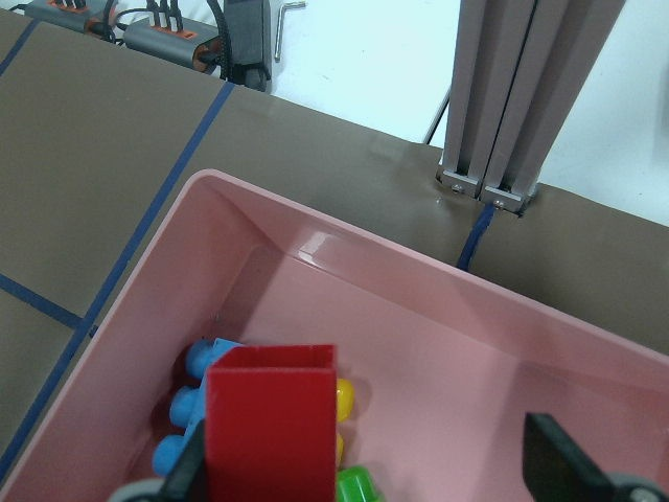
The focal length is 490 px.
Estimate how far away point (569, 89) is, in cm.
23.1
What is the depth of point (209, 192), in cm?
29.7
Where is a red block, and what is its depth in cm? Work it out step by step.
Location: (270, 394)
Edges: (206, 423), (335, 423)
Size in the image = 335 - 206 = 129 px
Physical size ≈ 3.2 cm
Depth = focal length · physical size / size in the image = 490 · 3.2 / 129 = 12.2 cm
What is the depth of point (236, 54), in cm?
50.1
